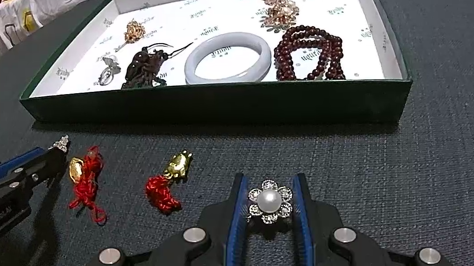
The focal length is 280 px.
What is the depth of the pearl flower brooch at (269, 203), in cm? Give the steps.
True span ~ 2.0 cm
Edge pixels: (269, 224), (271, 180)
Apparent span = sqrt((271 - 269)**2 + (224 - 180)**2) = 44 px
Depth = focal length * true span / apparent span = 280 * 2.0 / 44 = 12.7 cm
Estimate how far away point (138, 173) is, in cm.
15.9
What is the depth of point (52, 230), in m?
0.133
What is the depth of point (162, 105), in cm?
16.6
